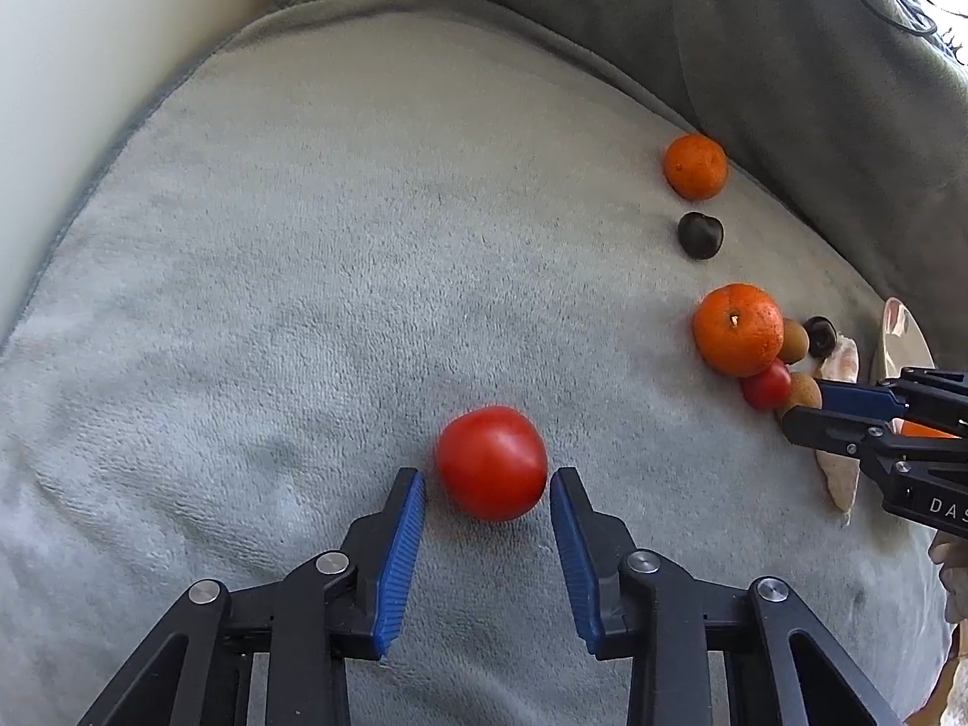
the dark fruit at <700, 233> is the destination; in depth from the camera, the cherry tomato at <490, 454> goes farther
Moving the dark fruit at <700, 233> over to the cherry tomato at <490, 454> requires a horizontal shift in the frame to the left.
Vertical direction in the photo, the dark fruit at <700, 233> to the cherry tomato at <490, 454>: down.
